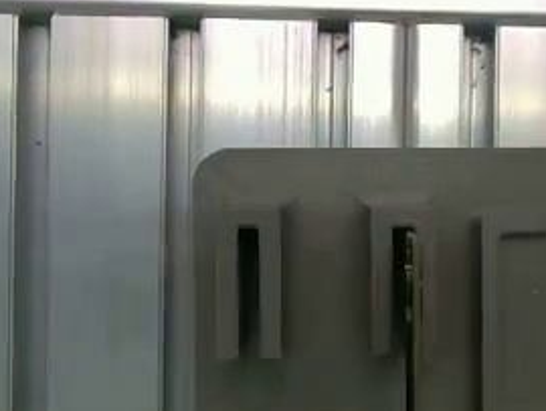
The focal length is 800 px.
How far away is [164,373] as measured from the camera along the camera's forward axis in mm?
219

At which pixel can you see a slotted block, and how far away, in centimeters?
(399,282), 19.0 centimeters

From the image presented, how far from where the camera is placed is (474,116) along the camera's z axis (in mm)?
215

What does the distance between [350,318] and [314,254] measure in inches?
0.76

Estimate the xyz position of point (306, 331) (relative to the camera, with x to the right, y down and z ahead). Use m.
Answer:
(0.009, 0.033, 0.210)

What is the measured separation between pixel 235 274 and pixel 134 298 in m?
0.04

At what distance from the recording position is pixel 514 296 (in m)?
0.20

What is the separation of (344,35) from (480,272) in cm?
7.4

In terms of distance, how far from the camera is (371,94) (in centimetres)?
21.6

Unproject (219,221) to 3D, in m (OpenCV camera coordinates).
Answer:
(-0.012, 0.004, 0.189)

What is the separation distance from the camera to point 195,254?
219 mm

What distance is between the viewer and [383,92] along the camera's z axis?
216 mm

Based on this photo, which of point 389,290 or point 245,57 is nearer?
point 389,290

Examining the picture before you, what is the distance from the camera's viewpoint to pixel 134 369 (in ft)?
0.72

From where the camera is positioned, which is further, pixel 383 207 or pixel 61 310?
pixel 61 310

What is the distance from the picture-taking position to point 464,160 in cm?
20.6

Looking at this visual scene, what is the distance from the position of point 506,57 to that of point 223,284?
0.322 ft
